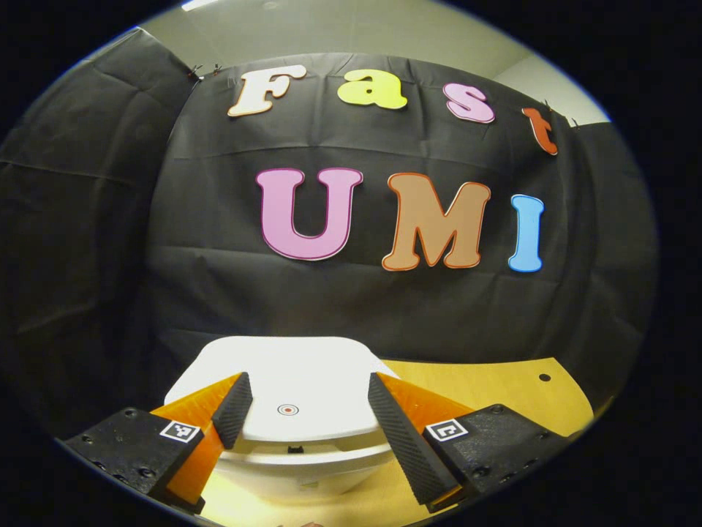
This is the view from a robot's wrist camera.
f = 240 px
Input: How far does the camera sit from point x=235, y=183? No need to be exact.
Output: About 0.61 metres
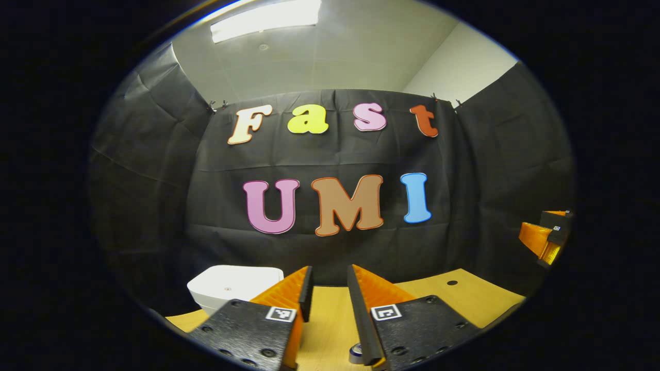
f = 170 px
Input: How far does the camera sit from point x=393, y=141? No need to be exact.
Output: About 0.76 metres
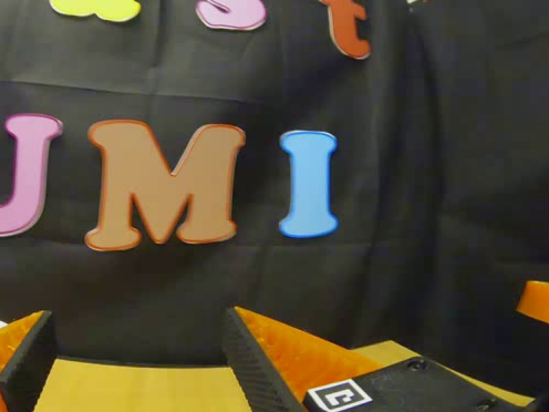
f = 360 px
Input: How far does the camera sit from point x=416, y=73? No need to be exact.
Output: About 0.90 metres
